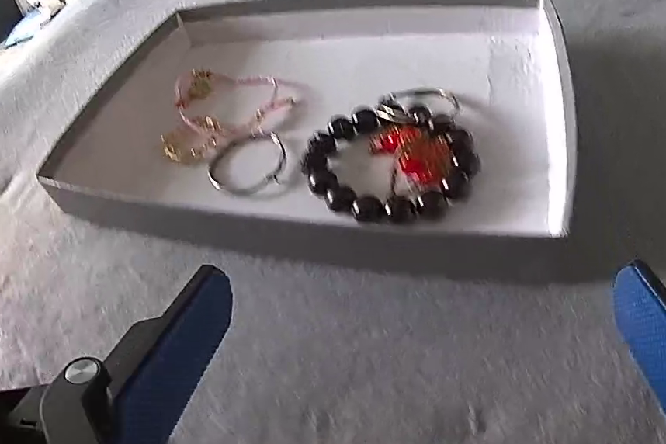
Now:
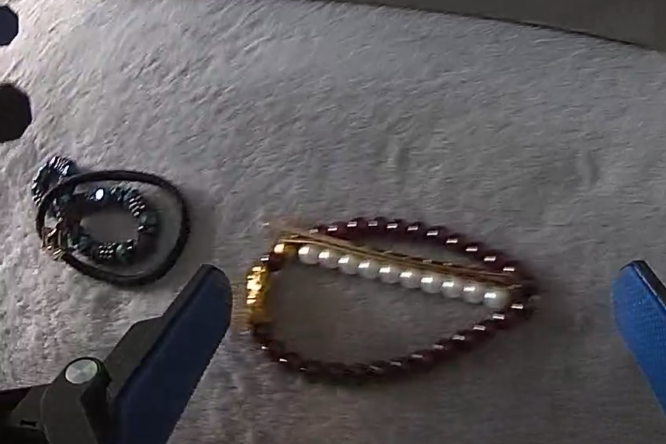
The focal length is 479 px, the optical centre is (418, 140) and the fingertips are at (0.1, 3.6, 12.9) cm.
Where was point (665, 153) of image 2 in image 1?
[550, 398]
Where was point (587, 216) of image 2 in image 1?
out of view
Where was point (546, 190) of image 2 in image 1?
out of view
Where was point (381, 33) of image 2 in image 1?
[305, 293]
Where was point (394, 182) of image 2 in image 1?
[317, 443]
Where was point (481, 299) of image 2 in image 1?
out of view
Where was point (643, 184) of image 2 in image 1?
[526, 430]
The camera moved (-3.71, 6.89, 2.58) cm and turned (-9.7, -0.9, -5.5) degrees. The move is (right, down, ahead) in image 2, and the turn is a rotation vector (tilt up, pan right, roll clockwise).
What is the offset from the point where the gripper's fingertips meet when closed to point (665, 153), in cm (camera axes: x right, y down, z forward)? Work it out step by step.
Same point in image 1: (550, 398)
Lens distortion: too large to triangulate
Depth ≈ 14.1 cm
Right of the camera ≈ 8.1 cm
Down from the camera ≈ 0.4 cm
Offset = (right, down, depth) - fingertips = (8.1, 0.4, 14.1) - (0.1, 3.6, 12.9) = (8.0, -3.2, 1.2) cm
Between the fingers? no
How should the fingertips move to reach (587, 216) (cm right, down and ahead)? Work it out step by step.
Same point in image 1: out of view, so can't triangulate
Depth ≈ 13.0 cm
Right of the camera ≈ 4.8 cm
Down from the camera ≈ 2.2 cm
Offset = (right, down, depth) - fingertips = (4.8, 2.2, 13.0) - (0.1, 3.6, 12.9) = (4.7, -1.4, 0.1) cm
Between the fingers? maybe
